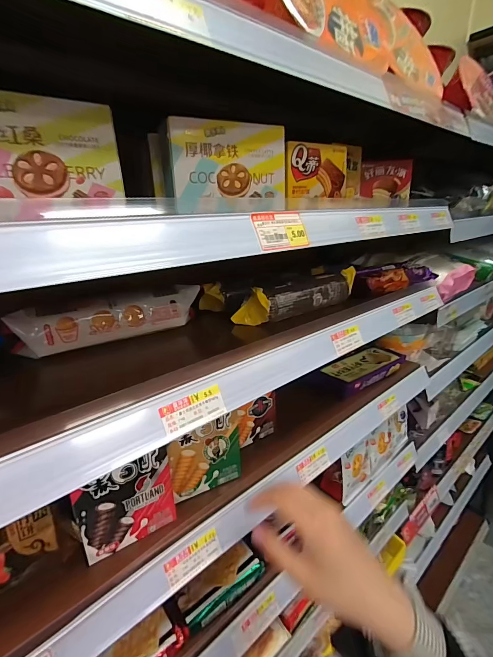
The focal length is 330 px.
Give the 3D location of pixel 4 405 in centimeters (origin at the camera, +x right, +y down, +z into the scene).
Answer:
(-26.3, 8.4, 36.0)

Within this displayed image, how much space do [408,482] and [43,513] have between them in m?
0.901

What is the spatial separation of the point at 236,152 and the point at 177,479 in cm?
37.6

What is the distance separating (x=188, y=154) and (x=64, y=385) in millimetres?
303

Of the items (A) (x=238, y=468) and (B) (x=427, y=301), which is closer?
(A) (x=238, y=468)

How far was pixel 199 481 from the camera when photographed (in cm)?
40.3

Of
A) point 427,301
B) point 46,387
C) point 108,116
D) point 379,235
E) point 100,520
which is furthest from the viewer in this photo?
point 427,301

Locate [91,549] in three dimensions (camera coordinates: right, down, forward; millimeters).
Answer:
(-153, 218, 327)

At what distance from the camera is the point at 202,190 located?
355mm

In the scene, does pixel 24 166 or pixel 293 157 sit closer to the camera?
pixel 24 166

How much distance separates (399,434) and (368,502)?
17.3 centimetres

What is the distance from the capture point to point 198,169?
349 mm

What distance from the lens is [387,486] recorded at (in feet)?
2.281

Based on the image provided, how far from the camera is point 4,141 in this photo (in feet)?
0.834

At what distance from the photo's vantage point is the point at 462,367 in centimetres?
90.3

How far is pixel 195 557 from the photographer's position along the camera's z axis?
1.162 feet

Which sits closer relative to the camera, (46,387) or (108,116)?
(108,116)

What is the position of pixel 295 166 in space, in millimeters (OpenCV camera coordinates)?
(61, -202, 414)

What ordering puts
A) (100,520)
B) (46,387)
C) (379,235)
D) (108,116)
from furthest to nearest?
1. (379,235)
2. (46,387)
3. (100,520)
4. (108,116)

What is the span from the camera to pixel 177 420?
0.297 metres

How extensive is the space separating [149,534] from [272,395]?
237mm

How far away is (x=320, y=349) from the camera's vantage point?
0.428 m

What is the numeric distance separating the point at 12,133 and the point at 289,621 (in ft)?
2.478
